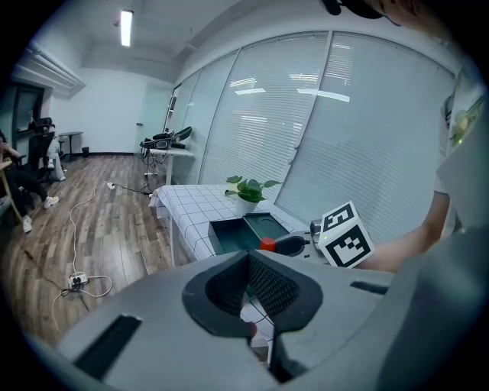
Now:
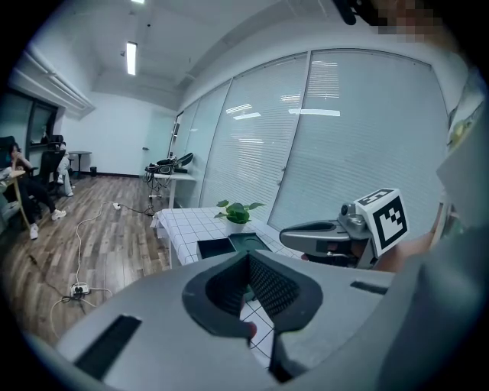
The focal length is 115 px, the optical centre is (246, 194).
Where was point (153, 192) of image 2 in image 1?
[149, 169]
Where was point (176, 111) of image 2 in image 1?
[173, 84]
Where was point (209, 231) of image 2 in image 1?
[218, 210]
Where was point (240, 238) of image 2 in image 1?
[255, 218]
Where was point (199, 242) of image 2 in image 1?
[210, 222]
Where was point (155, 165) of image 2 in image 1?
[151, 140]
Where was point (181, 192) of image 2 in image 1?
[178, 169]
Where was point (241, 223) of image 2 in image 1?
[255, 202]
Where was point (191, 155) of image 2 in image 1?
[190, 129]
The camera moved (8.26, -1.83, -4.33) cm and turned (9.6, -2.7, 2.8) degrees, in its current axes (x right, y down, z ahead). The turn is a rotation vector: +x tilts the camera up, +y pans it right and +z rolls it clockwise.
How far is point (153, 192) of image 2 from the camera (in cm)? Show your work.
In image 1: (149, 169)
Lens distortion: too large to triangulate
Estimated depth ≈ 228.8 cm
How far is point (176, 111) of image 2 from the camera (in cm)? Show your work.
In image 1: (173, 84)
Lens distortion: too large to triangulate
Estimated depth ≈ 309.1 cm
